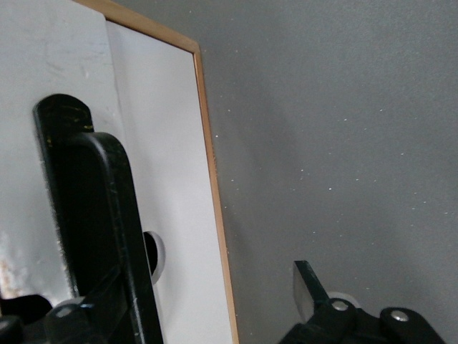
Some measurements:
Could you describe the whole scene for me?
A white panel with a thin wooden edge fills much of the left side, next to a grey surface dotted with tiny bright specks. Black gripper parts with metal screws reach in from the bottom, and a larger black piece stands in front of the panel on the left.
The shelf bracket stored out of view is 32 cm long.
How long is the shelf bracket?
The shelf bracket is 32 cm long.
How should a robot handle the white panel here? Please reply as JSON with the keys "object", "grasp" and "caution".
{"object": "white panel with wood-coloured edge", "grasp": "approach slowly and hold it by the edge if it can be moved", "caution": "avoid scraping the white surface with the hard black gripper parts"}
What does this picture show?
It shows black gripper parts near a white panel with a wood-coloured edge, beside a speckled grey surface.
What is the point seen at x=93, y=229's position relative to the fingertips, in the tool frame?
Left: 6.2 cm; up: 3.5 cm; back: 1.7 cm
